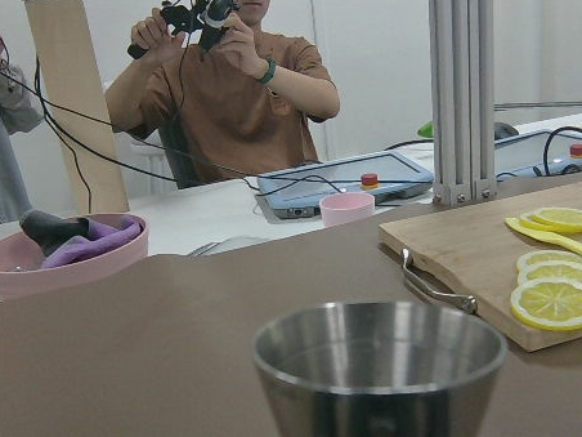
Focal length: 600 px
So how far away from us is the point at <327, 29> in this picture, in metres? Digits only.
2.517
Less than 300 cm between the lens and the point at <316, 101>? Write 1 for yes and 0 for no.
1
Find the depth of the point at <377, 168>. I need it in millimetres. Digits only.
1147
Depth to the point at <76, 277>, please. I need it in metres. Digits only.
0.659
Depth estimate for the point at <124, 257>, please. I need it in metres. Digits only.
0.694
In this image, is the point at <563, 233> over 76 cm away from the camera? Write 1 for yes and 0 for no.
0
